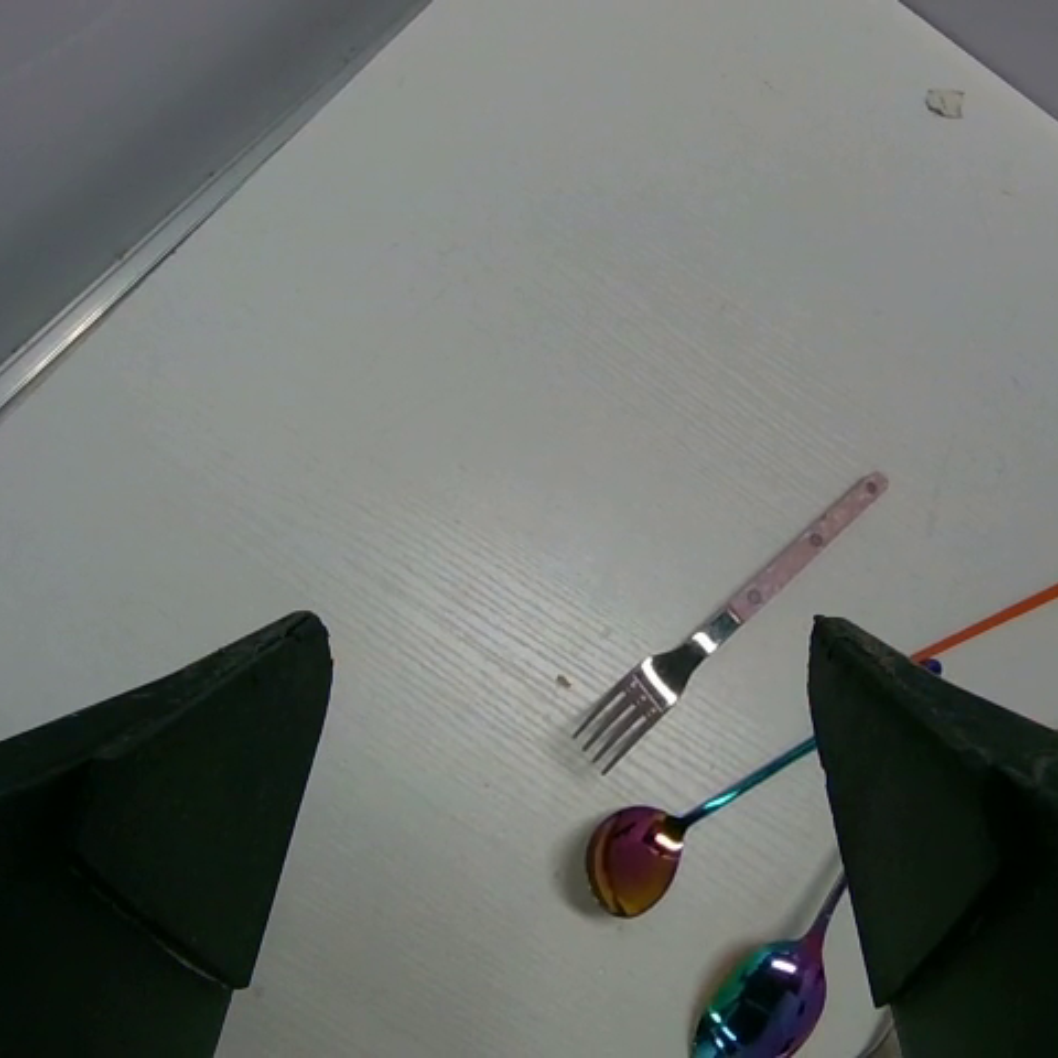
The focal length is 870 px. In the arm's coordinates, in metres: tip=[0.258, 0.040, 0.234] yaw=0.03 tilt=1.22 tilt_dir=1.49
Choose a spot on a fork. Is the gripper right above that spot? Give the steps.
Fork: pixel (644, 695)
Going straight down, the gripper lands at: (425, 742)
Gap right in the picture ≈ 0.095 m
Gap up in the picture ≈ 0.023 m
Picture right, in the arm's axes = (cos(yaw), sin(yaw)) = (cos(0.03), sin(0.03)) = (1.000, 0.030)
Picture up, in the arm's axes = (-sin(yaw), cos(yaw)) = (-0.030, 1.000)
Move = gap right · picture right + gap up · picture up = 0.095 · (1.000, 0.030) + 0.023 · (-0.030, 1.000) = (0.094, 0.026) m
New position = tip + move = (0.258, 0.040) + (0.094, 0.026) = (0.352, 0.066) m
Distance to move = √(0.094² + 0.026²) = 0.098 m
Lined up (within 0.02 m)? 0.098 ≥ 0.02, so no
